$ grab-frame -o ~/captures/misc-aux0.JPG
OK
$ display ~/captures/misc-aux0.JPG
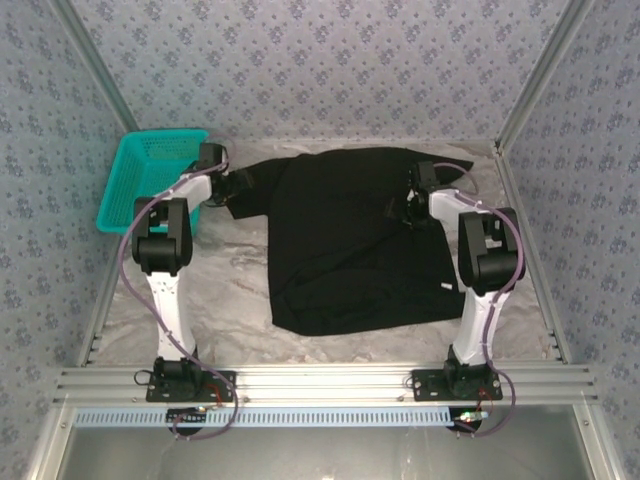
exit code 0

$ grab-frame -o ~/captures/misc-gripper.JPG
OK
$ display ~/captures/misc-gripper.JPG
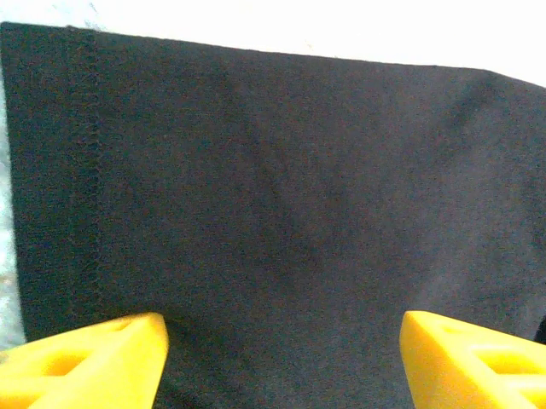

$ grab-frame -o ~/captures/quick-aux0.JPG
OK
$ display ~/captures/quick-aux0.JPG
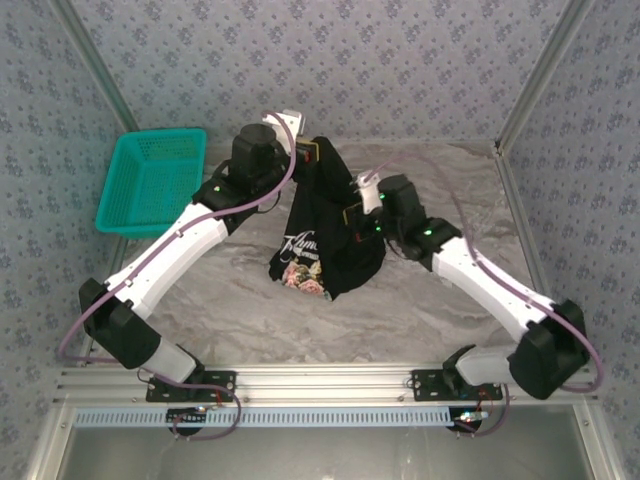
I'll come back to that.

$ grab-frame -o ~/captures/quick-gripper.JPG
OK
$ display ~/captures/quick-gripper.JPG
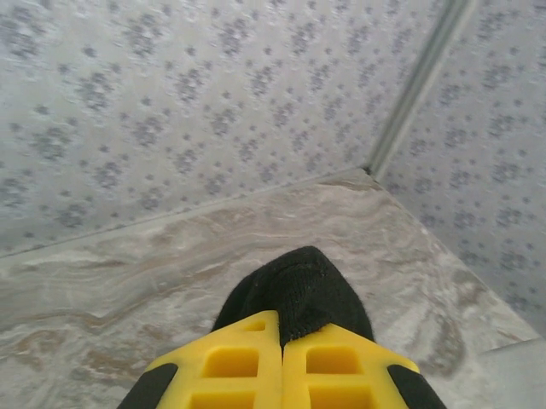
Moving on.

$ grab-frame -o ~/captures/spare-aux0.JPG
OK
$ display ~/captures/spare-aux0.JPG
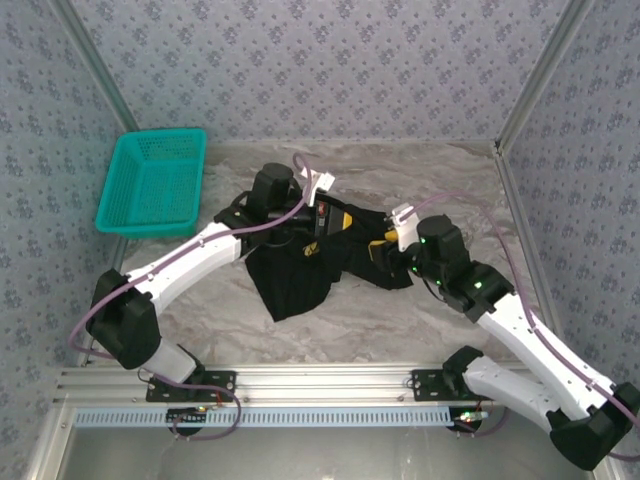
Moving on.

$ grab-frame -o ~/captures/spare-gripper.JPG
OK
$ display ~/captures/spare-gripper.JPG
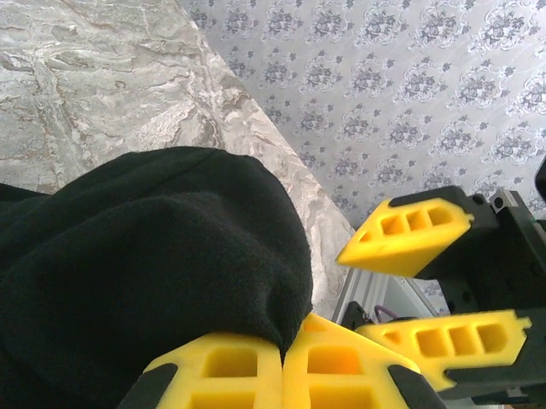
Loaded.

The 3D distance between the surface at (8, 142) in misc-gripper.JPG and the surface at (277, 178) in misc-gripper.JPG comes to 74 mm.
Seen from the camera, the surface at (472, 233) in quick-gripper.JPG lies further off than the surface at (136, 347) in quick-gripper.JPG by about 278 mm.
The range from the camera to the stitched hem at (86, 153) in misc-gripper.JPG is 90 mm.
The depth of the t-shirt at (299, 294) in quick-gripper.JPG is 86 mm.
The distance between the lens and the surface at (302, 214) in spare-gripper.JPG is 564 mm.
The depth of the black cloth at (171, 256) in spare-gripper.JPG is 87 mm.
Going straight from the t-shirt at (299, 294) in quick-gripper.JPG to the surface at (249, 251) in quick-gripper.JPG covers 480 mm.
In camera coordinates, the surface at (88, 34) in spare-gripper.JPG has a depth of 408 mm.
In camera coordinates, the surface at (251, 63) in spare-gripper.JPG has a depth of 648 mm.
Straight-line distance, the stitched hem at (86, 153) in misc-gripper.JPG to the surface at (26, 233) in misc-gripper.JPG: 25 mm.
